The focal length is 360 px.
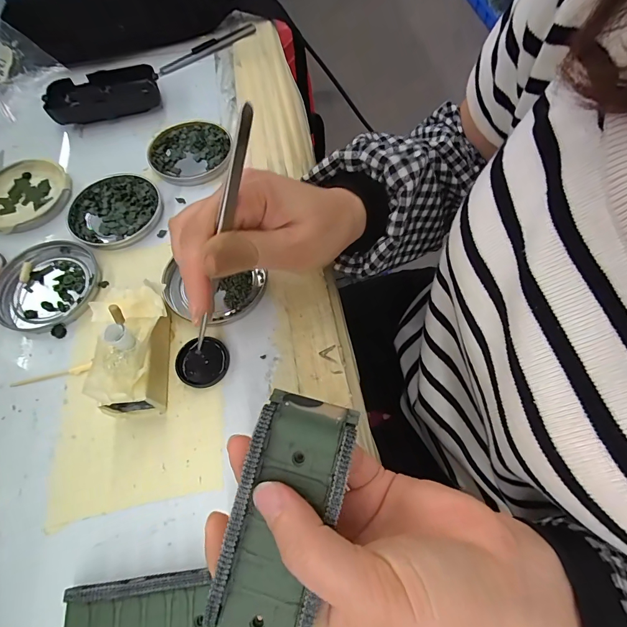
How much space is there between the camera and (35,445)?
0.231m

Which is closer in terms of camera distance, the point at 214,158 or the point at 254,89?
the point at 214,158

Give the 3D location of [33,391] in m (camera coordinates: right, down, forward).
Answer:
(-0.196, 0.055, 0.247)

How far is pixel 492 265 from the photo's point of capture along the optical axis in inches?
7.72

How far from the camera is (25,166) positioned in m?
0.337

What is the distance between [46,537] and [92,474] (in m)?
0.039

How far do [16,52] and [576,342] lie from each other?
593mm

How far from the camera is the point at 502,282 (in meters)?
0.190

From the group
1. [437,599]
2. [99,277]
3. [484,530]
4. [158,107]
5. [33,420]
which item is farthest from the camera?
[158,107]

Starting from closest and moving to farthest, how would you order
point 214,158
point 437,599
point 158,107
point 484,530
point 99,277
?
point 437,599
point 484,530
point 99,277
point 214,158
point 158,107

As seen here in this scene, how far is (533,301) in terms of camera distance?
17.0 centimetres

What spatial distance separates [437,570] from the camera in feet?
0.426

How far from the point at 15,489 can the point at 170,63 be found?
1.483 ft

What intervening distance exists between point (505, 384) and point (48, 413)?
0.286m

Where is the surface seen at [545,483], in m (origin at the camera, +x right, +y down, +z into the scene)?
(0.108, 0.079, 0.168)

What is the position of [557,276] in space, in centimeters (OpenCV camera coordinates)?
(11.2, -1.7, 16.6)

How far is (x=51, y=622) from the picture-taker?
0.188 m

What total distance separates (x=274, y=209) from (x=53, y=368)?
201 millimetres

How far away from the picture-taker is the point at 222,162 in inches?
12.97

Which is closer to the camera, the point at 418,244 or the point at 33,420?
the point at 33,420

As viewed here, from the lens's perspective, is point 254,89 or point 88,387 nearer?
point 88,387

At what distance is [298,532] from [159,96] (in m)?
0.427

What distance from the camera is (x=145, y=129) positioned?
372 millimetres
